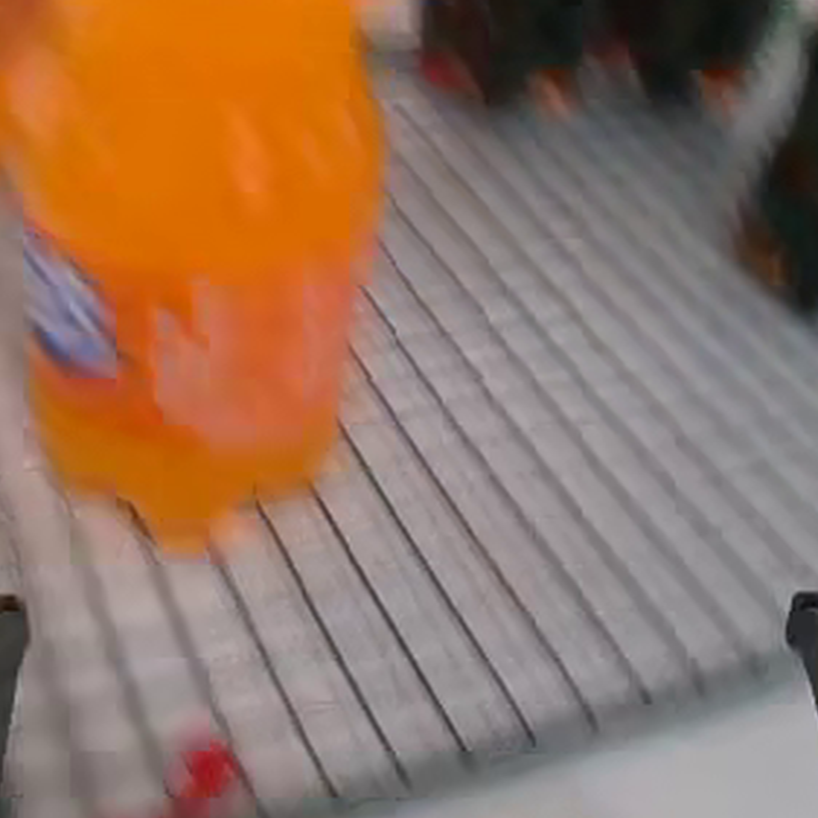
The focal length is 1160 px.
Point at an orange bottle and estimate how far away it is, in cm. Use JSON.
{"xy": [202, 147], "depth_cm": 17.0}
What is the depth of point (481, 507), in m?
0.244
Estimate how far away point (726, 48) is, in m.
0.364
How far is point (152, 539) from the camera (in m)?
0.227
